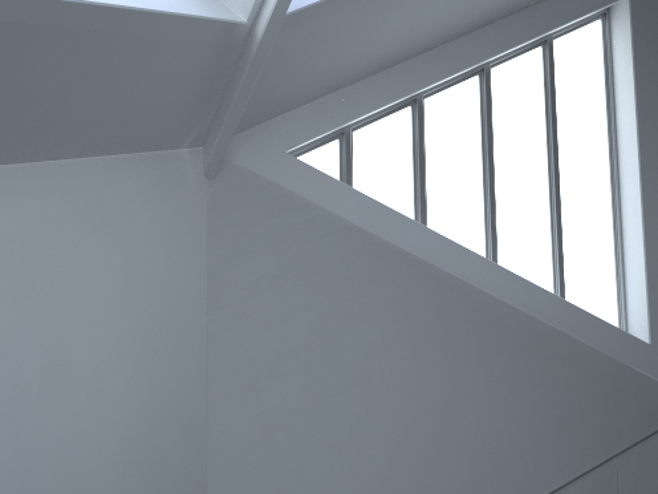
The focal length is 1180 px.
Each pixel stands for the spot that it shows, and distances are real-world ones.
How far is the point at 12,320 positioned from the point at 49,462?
5.06 feet

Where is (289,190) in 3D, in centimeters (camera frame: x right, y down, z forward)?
(-55, -79, 1650)

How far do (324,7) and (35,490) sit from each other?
23.9 feet

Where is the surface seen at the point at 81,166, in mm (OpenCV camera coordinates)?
(-2764, -897, 13039)

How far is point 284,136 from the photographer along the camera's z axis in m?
16.6

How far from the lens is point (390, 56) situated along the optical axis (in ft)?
57.2

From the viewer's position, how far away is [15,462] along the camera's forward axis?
1116 cm

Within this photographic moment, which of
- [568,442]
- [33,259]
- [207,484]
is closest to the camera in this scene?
[33,259]

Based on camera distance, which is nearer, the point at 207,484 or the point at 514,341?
the point at 207,484

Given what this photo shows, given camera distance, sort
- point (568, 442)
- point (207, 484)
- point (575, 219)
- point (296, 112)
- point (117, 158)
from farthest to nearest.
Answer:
1. point (575, 219)
2. point (568, 442)
3. point (296, 112)
4. point (207, 484)
5. point (117, 158)

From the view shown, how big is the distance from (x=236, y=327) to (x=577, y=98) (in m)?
7.80

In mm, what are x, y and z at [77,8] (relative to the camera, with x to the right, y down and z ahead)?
(-2343, -2216, 10932)

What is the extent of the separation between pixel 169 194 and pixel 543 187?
716 cm

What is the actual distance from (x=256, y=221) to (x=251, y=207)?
20cm

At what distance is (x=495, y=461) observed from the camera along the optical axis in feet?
56.5

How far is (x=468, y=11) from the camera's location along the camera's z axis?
18.0 m

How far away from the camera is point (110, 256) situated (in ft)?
43.6

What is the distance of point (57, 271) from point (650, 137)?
11362mm

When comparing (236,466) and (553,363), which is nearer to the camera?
(236,466)

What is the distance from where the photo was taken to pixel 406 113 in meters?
18.4

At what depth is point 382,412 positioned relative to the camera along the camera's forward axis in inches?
650

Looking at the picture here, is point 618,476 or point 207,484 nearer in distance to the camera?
point 207,484

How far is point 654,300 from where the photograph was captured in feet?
63.1
